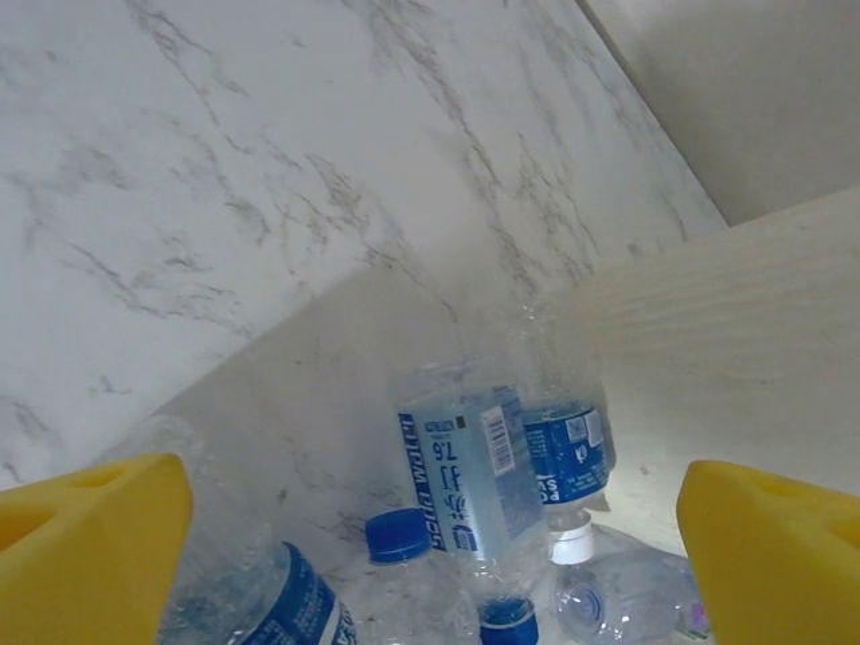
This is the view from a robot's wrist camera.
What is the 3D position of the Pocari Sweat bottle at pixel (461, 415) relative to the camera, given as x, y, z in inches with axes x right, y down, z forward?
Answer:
(0.6, 1.8, 10.1)
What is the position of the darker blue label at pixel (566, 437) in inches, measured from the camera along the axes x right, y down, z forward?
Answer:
(3.0, 2.6, 11.6)
